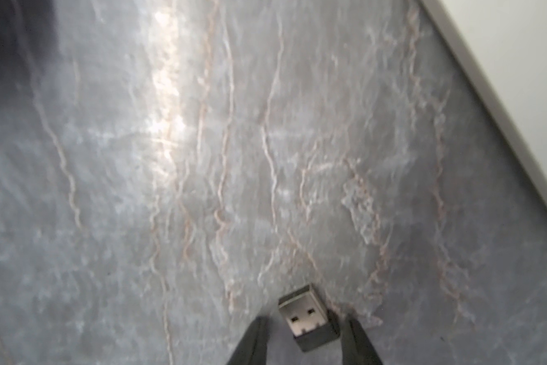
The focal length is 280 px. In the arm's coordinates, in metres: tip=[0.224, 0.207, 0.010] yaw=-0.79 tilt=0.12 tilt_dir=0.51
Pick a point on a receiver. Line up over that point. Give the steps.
Receiver: at (308, 324)
Where the gripper would land: (303, 338)
Error right in the image: about 0.001 m
Error up in the image: about 0.007 m
Image right, in the arm's axes = (cos(yaw), sin(yaw)) = (cos(-0.79), sin(-0.79)) = (0.704, -0.710)
Image up, in the arm's axes = (-sin(yaw), cos(yaw)) = (0.710, 0.704)
Move = error right * image right + error up * image up = 0.001 * (0.704, -0.710) + 0.007 * (0.710, 0.704) = (0.006, 0.004) m
New position = tip + move = (0.224, 0.207) + (0.006, 0.004) = (0.230, 0.211) m
Distance to move = sqrt(0.006^2 + 0.004^2) = 0.007 m
Lined up to begin with (within 0.02 m)? 0.007 < 0.02, so yes
